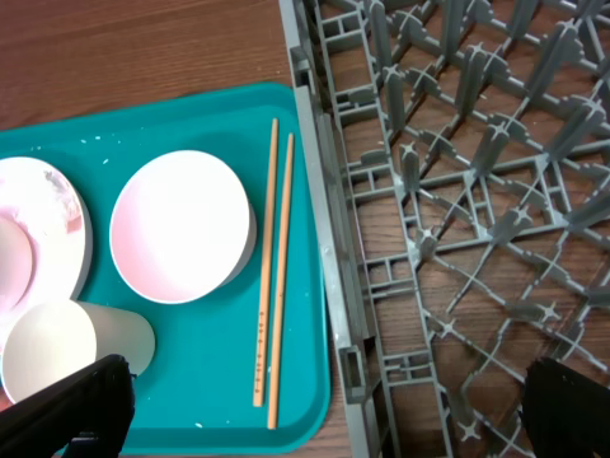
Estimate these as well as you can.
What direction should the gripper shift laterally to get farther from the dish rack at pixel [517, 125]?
Left.
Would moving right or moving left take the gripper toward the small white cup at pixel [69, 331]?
Left.
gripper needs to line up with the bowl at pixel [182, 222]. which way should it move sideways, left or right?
Left.
